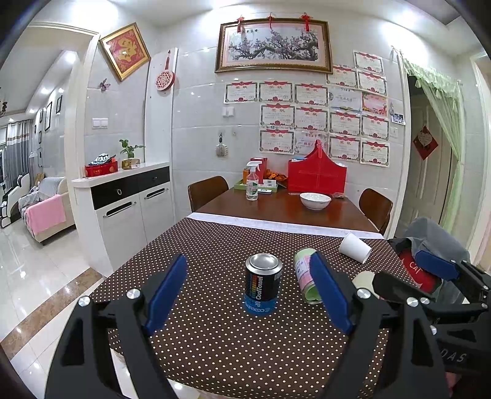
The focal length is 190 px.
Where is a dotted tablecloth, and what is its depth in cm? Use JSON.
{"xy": [233, 344], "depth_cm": 22.6}
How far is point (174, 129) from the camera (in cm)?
141.3
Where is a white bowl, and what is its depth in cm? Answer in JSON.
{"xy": [315, 200], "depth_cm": 86.7}
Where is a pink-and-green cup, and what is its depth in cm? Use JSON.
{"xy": [304, 275], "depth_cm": 32.4}
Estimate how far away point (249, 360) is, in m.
0.197
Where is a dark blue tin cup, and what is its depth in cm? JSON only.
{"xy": [263, 287], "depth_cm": 26.9}
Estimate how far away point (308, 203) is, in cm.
80.6
